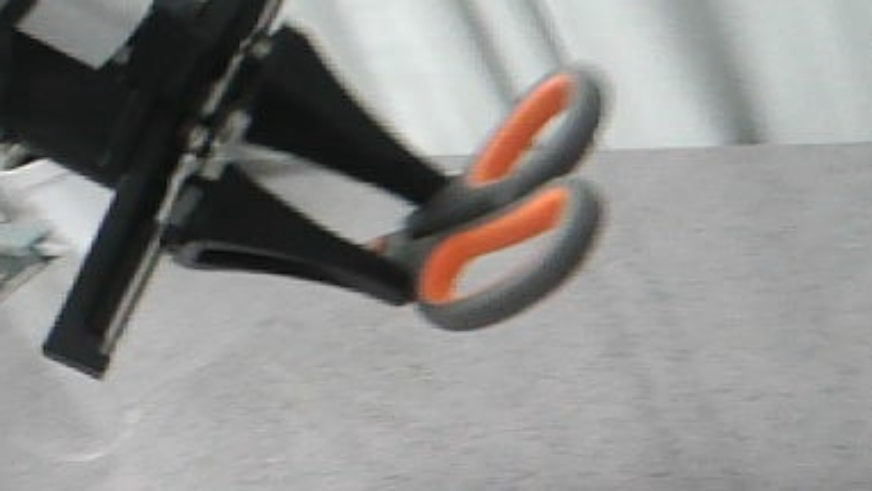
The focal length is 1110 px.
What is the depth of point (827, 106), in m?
0.670
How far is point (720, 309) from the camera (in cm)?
59.2
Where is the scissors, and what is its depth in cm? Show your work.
Position in the image: (512, 199)
Opposite edges: (419, 309), (592, 141)
Span in the image = √((592 − 419)² + (309 − 141)²) = 241 px
Actual span ≈ 7.1 cm
Distance from the camera = focal length × actual span / span in the image = 1110 × 7.1 / 241 = 32.7 cm
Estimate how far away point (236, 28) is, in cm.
31.6
